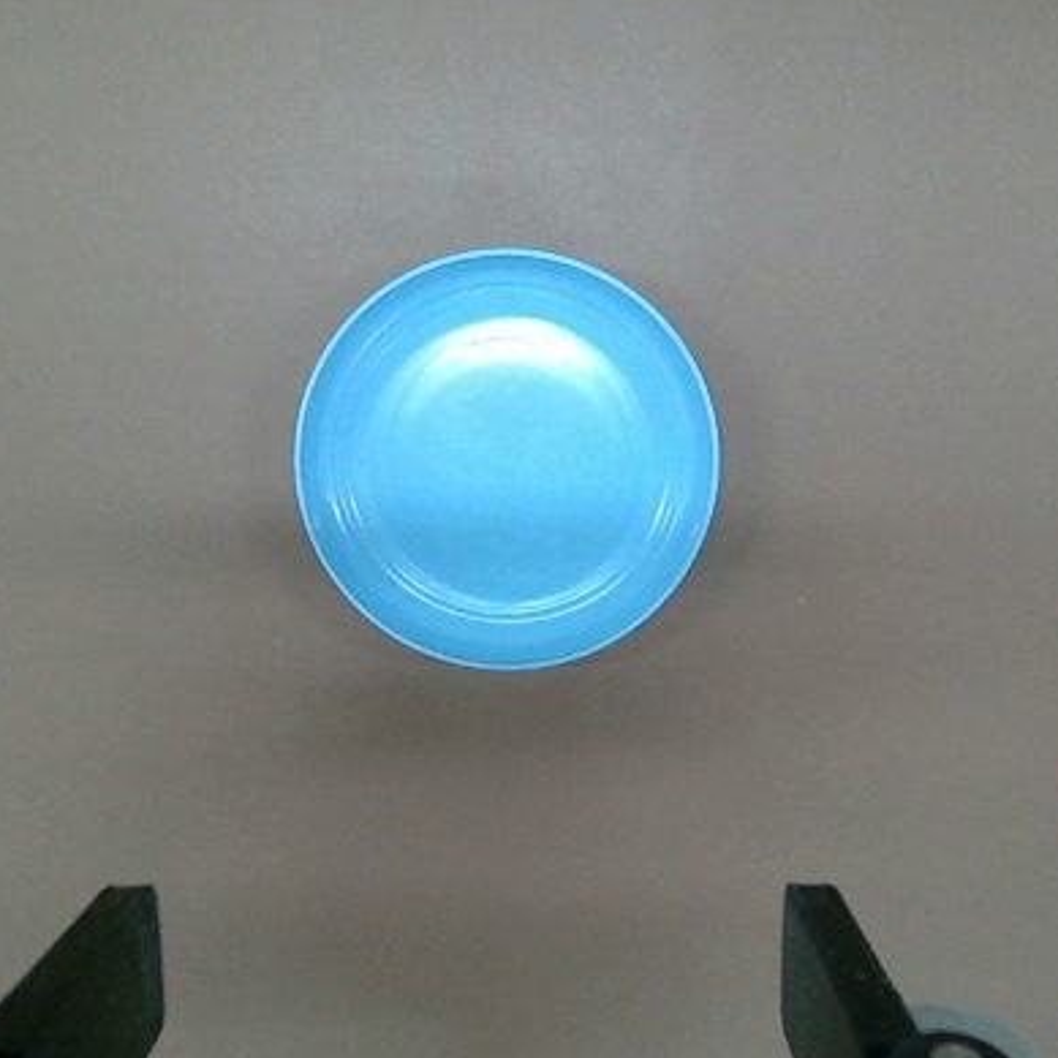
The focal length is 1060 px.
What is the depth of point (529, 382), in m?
0.50
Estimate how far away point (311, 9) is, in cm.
47.6
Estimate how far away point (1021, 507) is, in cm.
52.3
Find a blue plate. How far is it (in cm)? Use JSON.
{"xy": [507, 428], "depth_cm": 50.6}
